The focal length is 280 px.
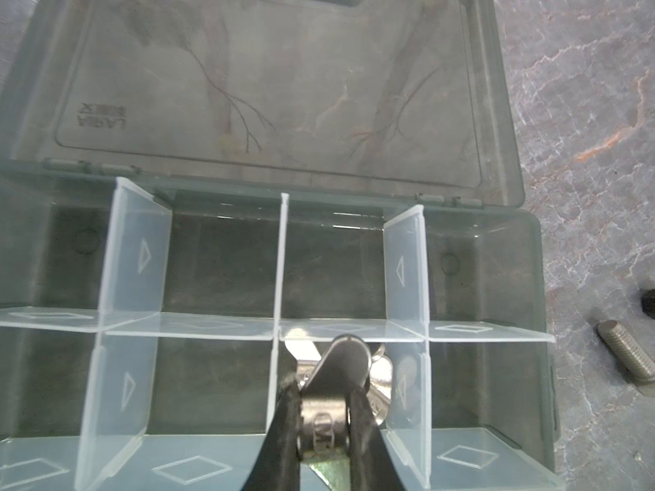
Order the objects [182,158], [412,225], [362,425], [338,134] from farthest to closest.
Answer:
[338,134] → [182,158] → [412,225] → [362,425]

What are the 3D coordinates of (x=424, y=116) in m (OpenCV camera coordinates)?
(0.074, -0.092, 0.209)

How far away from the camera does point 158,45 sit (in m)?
0.184

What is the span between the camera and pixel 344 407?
0.276 ft

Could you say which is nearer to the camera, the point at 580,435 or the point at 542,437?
the point at 542,437

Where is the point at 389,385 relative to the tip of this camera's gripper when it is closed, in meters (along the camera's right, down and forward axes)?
(0.039, 0.029, 0.072)

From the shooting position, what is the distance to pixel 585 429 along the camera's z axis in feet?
0.669

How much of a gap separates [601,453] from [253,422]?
0.252 metres

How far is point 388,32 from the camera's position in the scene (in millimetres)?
214

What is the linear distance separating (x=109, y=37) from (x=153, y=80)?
0.130ft

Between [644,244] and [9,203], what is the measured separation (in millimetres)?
437

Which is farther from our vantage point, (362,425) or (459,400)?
(459,400)

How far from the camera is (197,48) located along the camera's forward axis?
0.188 metres

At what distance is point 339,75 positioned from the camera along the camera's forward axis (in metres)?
0.203

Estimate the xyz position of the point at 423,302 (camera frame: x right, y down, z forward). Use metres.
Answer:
(0.046, 0.026, 0.133)

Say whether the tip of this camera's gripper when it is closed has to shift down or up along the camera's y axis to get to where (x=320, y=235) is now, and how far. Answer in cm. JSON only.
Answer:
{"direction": "up", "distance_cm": 5.6}

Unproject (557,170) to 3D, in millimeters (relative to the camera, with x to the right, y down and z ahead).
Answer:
(189, -58, 226)

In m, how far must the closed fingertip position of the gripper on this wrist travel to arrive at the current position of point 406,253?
0.086

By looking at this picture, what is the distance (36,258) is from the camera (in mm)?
156

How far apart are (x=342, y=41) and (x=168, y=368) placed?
0.794 feet

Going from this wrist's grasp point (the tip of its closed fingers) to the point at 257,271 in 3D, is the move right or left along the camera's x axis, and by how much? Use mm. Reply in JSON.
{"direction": "left", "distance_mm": 43}

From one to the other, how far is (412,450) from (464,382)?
7.1 cm

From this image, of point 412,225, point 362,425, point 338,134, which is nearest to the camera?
point 362,425

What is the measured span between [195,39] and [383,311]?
21.8 centimetres

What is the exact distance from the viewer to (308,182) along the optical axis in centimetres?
18.9

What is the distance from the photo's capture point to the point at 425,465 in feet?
0.420
